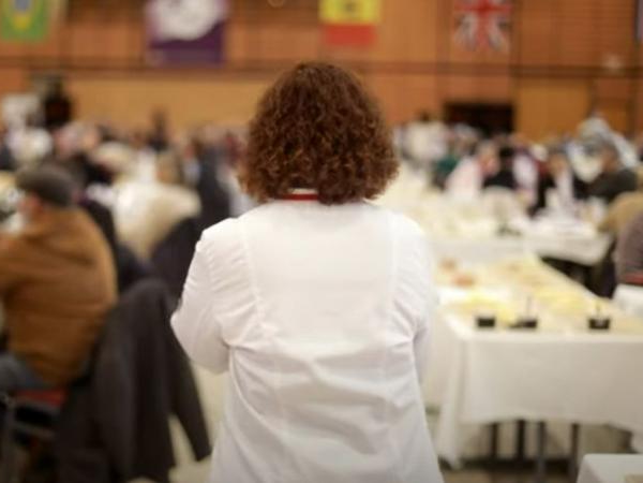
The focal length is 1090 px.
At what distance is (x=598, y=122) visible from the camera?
13137 mm

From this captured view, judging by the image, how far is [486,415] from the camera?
396cm

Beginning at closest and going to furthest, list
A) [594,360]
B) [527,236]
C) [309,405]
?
[309,405] < [594,360] < [527,236]

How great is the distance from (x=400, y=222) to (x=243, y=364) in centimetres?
41

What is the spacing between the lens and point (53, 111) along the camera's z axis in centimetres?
1936

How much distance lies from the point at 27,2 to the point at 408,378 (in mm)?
13798

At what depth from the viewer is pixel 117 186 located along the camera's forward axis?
10.6 meters

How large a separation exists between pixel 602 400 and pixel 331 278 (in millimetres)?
2223

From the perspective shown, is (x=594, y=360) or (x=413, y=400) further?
(x=594, y=360)

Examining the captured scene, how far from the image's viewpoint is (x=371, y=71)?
19990 millimetres

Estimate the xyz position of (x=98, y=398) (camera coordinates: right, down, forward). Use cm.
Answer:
(-77, 54, 378)

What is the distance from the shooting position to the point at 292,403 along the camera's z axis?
2.04 m

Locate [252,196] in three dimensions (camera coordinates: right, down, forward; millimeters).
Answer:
(-140, -90, 2208)

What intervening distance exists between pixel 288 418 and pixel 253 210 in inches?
15.9

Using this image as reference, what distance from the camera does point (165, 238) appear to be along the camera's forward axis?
7.39 meters

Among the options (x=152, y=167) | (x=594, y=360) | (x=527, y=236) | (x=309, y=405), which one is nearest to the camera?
(x=309, y=405)

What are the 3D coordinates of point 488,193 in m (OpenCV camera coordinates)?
(1.44, -0.41, 9.42)

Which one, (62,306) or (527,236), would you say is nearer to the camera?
(62,306)

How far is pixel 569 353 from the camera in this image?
12.9ft

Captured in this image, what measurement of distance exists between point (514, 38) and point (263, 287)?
17.0 m

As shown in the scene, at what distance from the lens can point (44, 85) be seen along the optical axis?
19877 millimetres

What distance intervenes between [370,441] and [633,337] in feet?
7.28

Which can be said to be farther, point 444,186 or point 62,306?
point 444,186
